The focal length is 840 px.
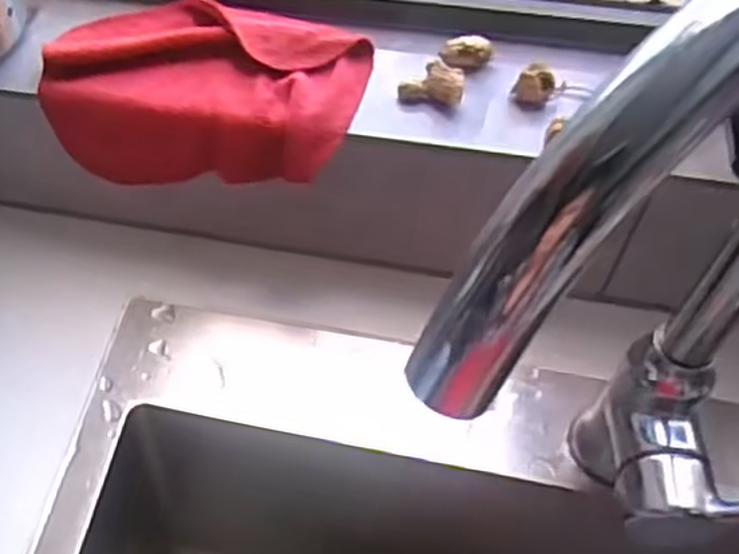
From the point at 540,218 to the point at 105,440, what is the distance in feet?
1.155

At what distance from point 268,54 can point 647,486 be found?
31.1cm

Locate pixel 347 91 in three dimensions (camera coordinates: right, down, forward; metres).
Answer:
(-0.014, -0.110, 0.505)

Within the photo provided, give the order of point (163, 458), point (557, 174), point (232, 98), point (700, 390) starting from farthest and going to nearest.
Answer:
point (163, 458)
point (232, 98)
point (700, 390)
point (557, 174)

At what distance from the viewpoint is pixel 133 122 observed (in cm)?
50.0

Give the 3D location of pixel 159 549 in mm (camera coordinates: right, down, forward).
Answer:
(-161, 210, 636)

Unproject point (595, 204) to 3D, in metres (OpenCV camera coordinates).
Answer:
(0.048, -0.016, 0.196)

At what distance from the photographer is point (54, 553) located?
430 mm

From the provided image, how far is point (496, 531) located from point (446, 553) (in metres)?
0.050

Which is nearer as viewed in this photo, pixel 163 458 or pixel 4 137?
pixel 4 137

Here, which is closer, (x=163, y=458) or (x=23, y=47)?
(x=23, y=47)

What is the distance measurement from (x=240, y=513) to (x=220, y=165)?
15.75 inches

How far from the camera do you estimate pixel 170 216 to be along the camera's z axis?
0.571 m

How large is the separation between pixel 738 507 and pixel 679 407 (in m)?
0.057

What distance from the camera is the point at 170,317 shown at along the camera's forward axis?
0.530m

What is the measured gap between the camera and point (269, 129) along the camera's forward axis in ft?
1.602

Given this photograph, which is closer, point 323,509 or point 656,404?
point 656,404

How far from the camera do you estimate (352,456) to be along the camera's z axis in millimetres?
798

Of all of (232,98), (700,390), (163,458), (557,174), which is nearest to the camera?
(557,174)

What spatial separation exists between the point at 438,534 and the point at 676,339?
0.447 metres

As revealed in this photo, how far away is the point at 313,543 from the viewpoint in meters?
0.800

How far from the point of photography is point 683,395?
437mm

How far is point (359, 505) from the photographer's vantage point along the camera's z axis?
0.800 metres
